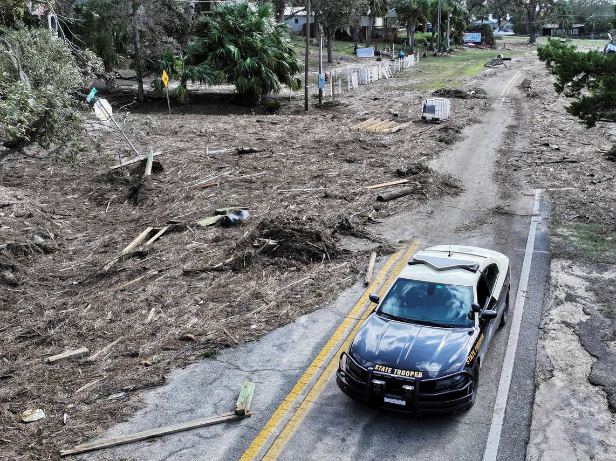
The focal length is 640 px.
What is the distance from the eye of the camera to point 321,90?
3684 cm

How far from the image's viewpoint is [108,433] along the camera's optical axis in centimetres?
815

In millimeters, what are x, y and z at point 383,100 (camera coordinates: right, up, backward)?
(4543, 7706, -38077)

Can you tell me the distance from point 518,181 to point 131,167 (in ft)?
43.1

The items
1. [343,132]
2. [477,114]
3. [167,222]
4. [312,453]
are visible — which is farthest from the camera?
[477,114]

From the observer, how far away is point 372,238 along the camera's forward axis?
15.6 metres

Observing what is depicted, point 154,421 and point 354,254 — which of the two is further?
point 354,254

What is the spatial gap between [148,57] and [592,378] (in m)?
34.3

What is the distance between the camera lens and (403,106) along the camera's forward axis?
35580 mm

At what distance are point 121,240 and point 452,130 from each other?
17670 mm

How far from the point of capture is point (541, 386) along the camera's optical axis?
8.87 meters

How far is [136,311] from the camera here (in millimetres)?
11822

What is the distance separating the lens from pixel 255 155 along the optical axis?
24428 mm

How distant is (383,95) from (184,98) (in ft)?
39.9

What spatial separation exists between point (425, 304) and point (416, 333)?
70cm

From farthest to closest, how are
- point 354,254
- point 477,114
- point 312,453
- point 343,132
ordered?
1. point 477,114
2. point 343,132
3. point 354,254
4. point 312,453

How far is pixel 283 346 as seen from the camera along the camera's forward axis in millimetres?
10302

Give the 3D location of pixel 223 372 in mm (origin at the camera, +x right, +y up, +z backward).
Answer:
(-1231, -2104, -9539)

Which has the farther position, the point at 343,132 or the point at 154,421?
the point at 343,132

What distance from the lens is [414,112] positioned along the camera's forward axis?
33.7 metres

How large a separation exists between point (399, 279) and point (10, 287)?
27.4 ft

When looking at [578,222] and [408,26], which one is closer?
[578,222]

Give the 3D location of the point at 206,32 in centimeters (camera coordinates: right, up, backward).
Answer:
(-569, 1122, -3730)
